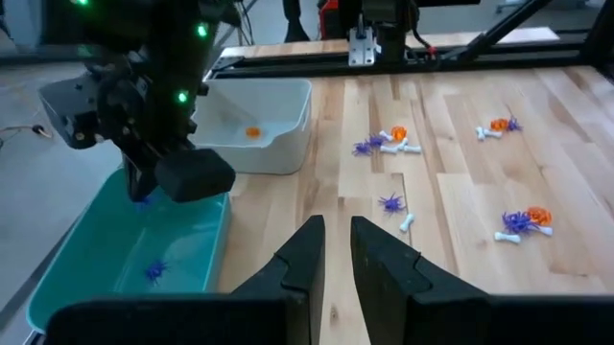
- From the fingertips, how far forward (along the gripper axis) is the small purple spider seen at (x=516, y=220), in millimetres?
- 215 millimetres.
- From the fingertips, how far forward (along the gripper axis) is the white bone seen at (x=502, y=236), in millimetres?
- 201 millimetres.
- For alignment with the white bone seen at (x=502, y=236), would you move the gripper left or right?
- Right.
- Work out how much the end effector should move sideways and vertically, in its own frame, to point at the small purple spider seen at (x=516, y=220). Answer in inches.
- Right: 8.8 inches / down: 4.4 inches.
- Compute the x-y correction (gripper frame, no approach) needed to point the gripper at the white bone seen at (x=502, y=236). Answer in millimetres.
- Right: 201 millimetres / down: 124 millimetres.
